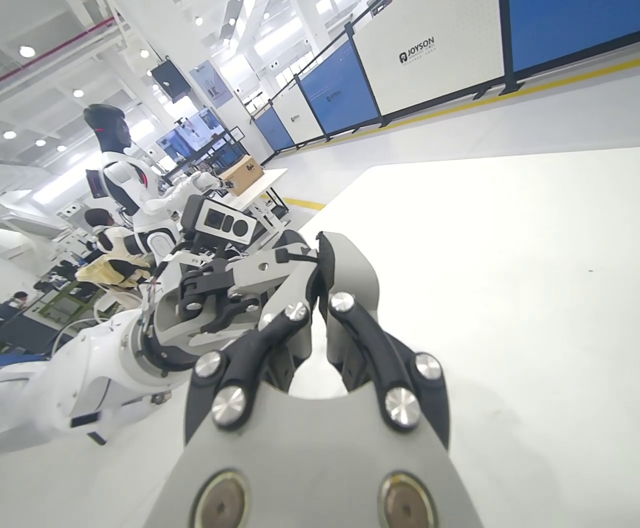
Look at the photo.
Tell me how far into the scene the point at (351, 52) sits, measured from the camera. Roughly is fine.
265 centimeters

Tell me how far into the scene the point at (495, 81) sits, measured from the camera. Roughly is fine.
203 centimeters

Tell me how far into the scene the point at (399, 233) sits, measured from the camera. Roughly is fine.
44 centimeters

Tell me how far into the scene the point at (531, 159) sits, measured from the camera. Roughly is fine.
39 centimeters

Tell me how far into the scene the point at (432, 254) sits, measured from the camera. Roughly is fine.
36 centimeters

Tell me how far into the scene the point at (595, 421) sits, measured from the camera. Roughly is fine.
17 centimeters

